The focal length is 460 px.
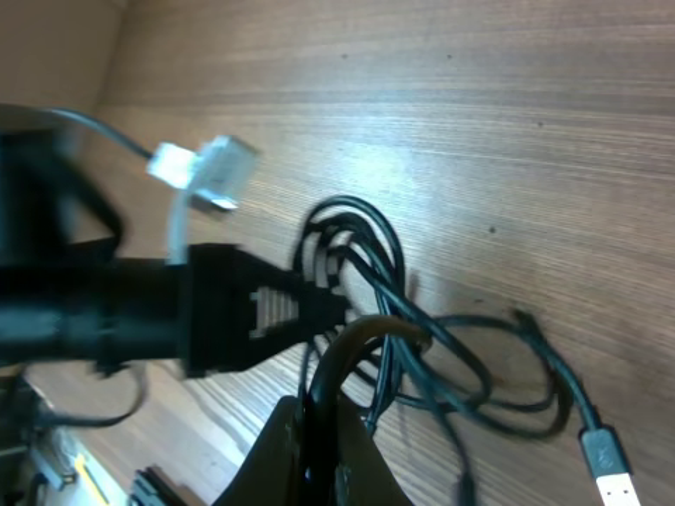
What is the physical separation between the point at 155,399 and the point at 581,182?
54.0 cm

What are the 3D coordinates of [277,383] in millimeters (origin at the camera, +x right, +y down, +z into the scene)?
(-63, 136, 476)

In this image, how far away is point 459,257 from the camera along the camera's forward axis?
0.39 meters

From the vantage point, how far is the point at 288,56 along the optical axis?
530 mm

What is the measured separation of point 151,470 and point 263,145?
0.43 meters

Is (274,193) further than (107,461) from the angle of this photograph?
No

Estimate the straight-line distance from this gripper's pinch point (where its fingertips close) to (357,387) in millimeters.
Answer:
331

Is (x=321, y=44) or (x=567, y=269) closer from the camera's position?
(x=567, y=269)

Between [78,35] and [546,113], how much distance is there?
2.415 ft

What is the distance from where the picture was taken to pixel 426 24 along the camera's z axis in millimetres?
434

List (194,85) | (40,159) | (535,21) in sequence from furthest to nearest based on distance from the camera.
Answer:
(194,85), (535,21), (40,159)

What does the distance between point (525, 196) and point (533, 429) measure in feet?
0.58

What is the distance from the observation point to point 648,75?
1.082ft

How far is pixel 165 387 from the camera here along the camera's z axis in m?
0.57

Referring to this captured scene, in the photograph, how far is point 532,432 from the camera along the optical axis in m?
0.34

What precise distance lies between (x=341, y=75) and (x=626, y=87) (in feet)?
0.86

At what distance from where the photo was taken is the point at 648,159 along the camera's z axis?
1.061 ft

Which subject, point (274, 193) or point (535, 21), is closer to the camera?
point (535, 21)

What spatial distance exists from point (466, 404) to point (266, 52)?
452 mm

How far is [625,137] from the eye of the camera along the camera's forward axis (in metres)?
0.33

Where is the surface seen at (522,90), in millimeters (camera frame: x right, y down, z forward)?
(151, -133, 377)

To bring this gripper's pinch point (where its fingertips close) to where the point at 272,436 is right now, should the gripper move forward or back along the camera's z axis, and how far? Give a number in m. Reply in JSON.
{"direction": "back", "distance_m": 0.022}

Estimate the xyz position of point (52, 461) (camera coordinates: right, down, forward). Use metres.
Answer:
(-1.334, 0.979, 2.060)

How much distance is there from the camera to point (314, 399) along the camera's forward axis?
0.291 ft

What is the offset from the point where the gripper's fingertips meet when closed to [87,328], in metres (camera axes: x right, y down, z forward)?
(-0.116, 0.002, 0.119)

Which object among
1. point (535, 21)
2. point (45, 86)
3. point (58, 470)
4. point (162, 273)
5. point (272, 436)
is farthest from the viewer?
point (58, 470)

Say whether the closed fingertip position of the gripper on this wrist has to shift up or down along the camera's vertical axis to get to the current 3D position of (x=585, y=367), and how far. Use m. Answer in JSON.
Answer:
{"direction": "down", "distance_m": 0.046}
